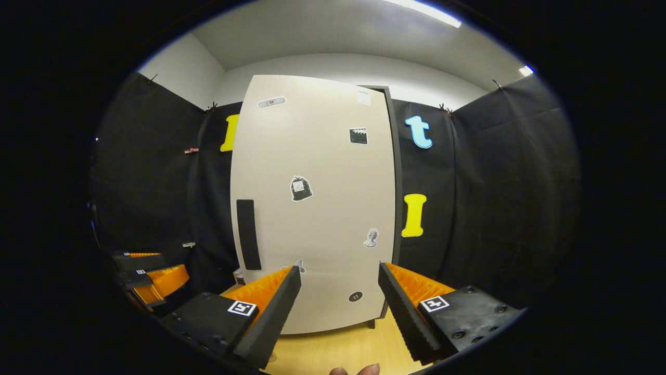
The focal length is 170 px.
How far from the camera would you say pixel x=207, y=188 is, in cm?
approximately 80.2 cm

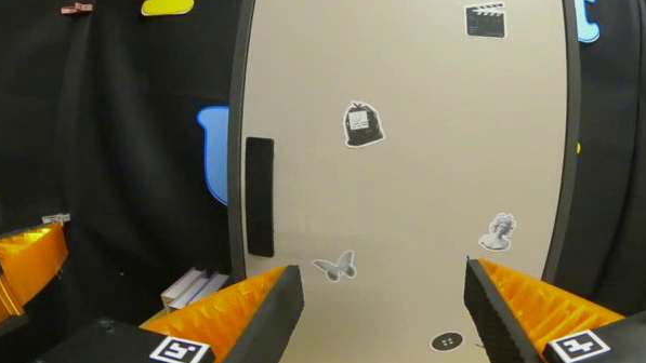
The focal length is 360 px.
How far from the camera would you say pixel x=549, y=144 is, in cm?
approximately 29.2 cm

